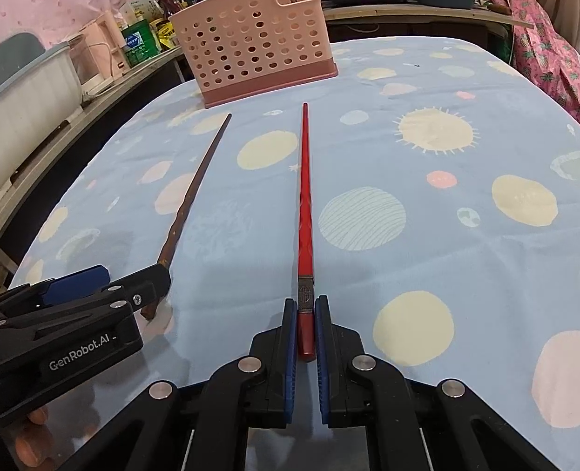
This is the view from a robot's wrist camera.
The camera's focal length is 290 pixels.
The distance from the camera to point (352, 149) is 20.2 centimeters.
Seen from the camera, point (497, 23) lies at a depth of 54.2 centimeters.
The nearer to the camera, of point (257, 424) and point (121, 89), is point (257, 424).
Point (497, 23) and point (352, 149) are 92.5 centimeters apart.
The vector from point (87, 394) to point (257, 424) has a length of 14.3 centimeters.
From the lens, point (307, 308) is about 12.5 centimeters away.
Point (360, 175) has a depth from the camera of 18.2 centimeters.
